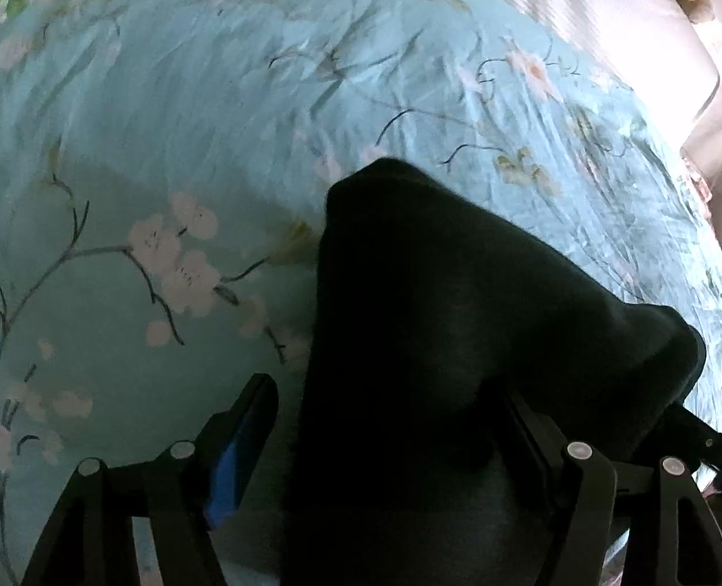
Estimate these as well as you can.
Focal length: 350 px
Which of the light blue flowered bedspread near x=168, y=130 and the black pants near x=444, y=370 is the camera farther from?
the light blue flowered bedspread
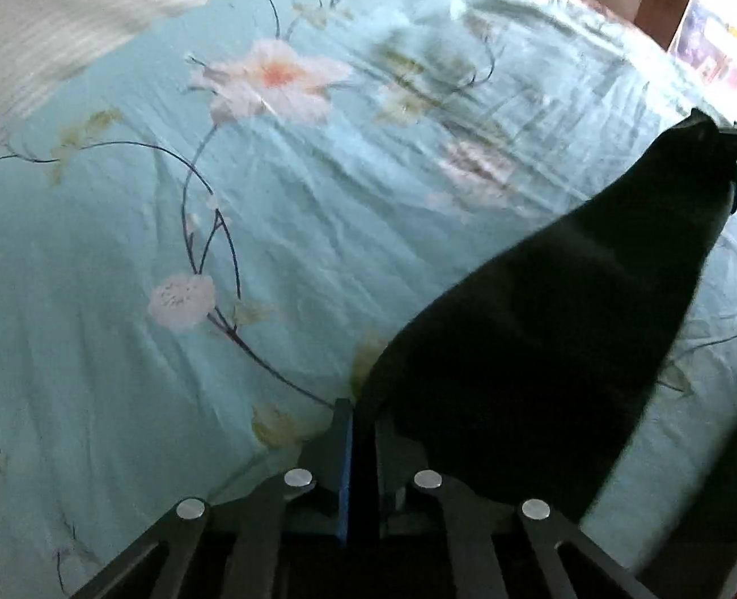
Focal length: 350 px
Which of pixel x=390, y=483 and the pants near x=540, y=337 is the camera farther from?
the pants near x=540, y=337
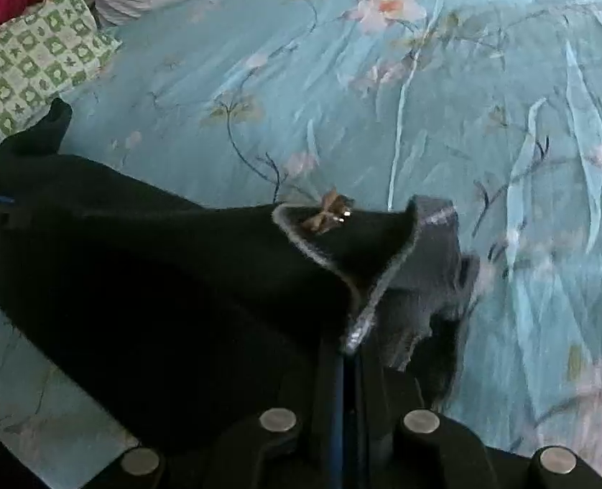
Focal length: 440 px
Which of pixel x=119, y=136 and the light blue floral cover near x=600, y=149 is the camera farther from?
pixel x=119, y=136
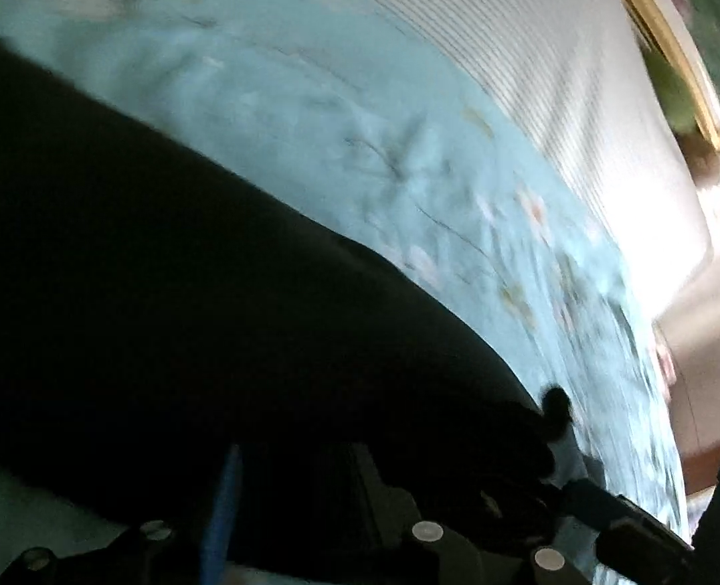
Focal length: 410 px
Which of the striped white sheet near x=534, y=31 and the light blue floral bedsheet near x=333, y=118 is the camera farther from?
the striped white sheet
